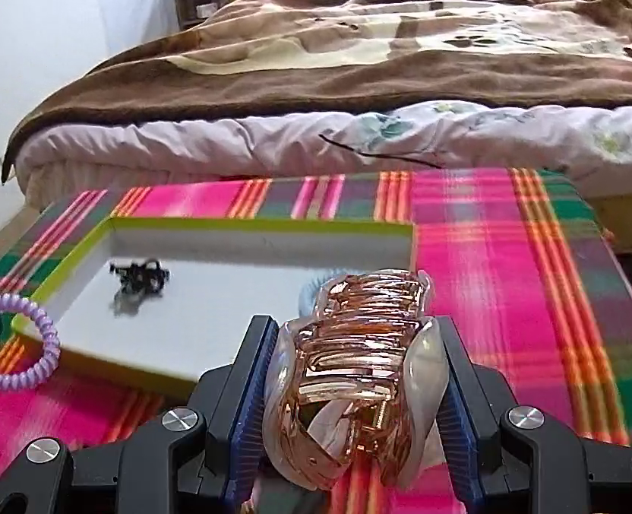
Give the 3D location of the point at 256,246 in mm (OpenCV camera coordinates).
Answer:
(-48, -8, 377)

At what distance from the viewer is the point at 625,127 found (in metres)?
0.618

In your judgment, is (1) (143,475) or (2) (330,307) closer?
(1) (143,475)

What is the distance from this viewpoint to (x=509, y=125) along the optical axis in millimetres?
641

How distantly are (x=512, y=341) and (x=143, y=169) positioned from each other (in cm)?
71.2

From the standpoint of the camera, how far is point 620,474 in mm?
64

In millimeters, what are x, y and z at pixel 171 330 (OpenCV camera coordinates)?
(-104, 54, 324)

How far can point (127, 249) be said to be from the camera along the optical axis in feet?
1.348

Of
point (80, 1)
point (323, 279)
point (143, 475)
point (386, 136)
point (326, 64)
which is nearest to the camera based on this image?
point (143, 475)

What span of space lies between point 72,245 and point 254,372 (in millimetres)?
416

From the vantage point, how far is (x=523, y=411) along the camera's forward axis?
0.080 metres

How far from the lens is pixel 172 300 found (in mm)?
350

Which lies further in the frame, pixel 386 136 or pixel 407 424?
pixel 386 136

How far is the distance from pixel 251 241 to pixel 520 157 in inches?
18.13

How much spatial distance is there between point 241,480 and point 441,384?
46 mm

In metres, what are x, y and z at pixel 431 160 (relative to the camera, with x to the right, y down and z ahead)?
(0.171, -0.141, 0.669)

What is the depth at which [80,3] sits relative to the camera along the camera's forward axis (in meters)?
1.661

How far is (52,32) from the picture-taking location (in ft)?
5.033

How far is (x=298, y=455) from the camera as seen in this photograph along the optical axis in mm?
104

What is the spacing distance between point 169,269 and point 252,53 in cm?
82.3

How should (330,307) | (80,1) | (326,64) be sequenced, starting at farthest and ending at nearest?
(80,1) > (326,64) > (330,307)

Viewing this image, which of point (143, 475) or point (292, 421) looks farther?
point (292, 421)

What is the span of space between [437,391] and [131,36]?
8.090 feet
